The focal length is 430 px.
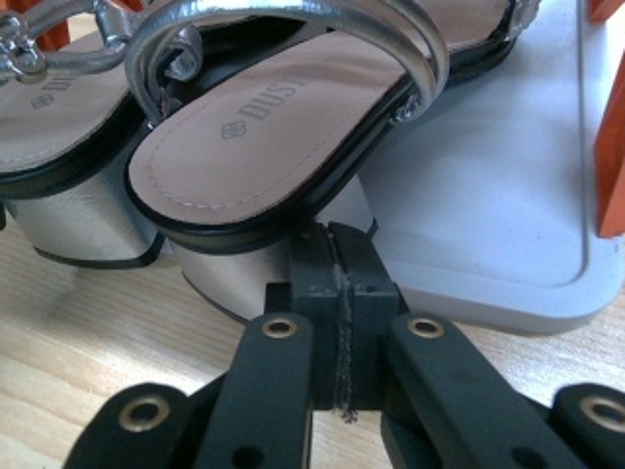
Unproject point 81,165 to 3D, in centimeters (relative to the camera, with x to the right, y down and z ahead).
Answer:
(-6.4, -1.9, 11.4)

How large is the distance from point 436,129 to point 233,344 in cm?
11.1

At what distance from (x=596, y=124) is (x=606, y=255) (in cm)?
5.5

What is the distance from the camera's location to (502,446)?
0.048m

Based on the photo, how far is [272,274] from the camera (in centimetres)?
9.3

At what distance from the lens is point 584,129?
156mm

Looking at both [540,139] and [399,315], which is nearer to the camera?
[399,315]

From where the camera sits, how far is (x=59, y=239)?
0.447 feet

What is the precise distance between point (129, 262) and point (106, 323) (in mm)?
26

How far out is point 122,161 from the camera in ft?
0.355

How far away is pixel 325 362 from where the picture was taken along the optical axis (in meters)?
0.074

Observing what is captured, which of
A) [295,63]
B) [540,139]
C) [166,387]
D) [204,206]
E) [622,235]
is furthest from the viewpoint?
[540,139]

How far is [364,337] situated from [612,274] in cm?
9.3

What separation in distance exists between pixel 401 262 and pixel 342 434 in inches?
2.15

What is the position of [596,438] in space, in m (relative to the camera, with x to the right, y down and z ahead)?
(0.033, 0.024, 0.051)

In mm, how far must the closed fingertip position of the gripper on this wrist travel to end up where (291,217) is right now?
36

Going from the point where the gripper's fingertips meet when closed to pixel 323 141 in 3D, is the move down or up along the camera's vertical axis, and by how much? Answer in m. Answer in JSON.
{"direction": "up", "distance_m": 0.025}

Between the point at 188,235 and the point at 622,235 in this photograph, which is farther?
the point at 622,235

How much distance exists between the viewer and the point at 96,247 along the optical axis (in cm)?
14.0

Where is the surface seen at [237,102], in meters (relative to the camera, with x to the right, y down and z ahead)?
(-0.017, -0.030, 0.095)

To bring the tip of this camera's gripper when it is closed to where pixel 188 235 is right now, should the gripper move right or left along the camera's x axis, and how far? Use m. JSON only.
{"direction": "left", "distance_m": 0.025}

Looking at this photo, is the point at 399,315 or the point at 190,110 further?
the point at 190,110

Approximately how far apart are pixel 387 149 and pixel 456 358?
4.56 inches

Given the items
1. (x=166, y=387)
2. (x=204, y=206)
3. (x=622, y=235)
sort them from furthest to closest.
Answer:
(x=622, y=235), (x=204, y=206), (x=166, y=387)

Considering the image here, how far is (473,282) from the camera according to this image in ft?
0.429

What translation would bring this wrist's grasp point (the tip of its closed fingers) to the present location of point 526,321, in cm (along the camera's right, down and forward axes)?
(6.0, 1.9, 1.5)

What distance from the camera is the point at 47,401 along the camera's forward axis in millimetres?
140
